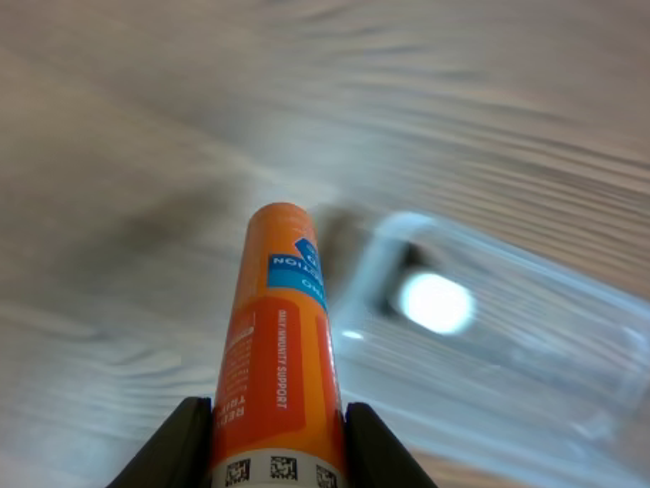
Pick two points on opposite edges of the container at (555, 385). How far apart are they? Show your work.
Actual size ≈ 18.9 cm
Opposite edges: (500, 474), (580, 275)
Apparent size = √((580 - 500)² + (474 - 275)²) = 214 px
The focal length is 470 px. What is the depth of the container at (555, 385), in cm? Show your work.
Distance from the camera = focal length × actual size / apparent size = 470 × 18.9 / 214 = 41.5 cm
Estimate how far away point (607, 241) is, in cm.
38.3
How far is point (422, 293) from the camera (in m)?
0.28
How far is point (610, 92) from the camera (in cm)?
36.0
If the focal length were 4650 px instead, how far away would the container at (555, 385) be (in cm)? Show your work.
Distance from the camera = focal length × actual size / apparent size = 4650 × 18.9 / 214 = 410.7 cm
